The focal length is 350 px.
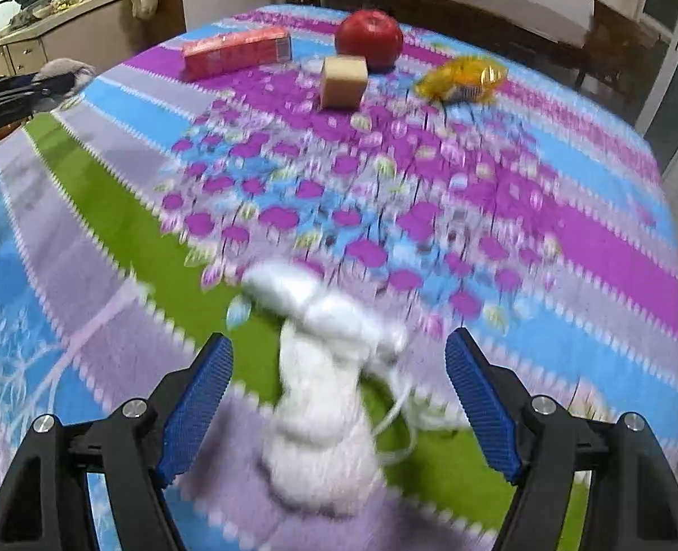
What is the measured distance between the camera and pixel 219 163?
24.9 cm

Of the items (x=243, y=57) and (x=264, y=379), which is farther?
(x=243, y=57)

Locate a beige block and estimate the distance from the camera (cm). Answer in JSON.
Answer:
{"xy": [344, 82], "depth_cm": 27.3}

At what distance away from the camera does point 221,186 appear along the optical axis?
0.235 metres

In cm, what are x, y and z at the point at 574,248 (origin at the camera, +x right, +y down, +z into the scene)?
(17.9, -1.7, 21.9)

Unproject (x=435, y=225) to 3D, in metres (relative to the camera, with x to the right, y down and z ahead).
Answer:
(0.064, -0.033, 0.223)

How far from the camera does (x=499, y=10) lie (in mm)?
773

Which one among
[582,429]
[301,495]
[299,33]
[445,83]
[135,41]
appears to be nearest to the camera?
[582,429]

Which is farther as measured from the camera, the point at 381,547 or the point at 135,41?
the point at 135,41

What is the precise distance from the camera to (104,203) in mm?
222

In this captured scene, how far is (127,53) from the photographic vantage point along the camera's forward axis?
1172 millimetres

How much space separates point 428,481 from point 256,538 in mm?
82

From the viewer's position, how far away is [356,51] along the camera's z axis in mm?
331

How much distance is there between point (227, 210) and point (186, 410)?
0.166m

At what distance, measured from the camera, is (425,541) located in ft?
0.390

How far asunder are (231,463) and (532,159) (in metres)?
0.335

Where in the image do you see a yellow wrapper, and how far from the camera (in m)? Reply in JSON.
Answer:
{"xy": [462, 79], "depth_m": 0.303}

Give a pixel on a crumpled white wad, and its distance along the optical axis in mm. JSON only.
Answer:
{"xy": [321, 386], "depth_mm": 130}

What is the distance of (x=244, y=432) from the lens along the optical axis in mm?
146

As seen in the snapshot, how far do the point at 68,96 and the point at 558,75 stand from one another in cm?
218.2
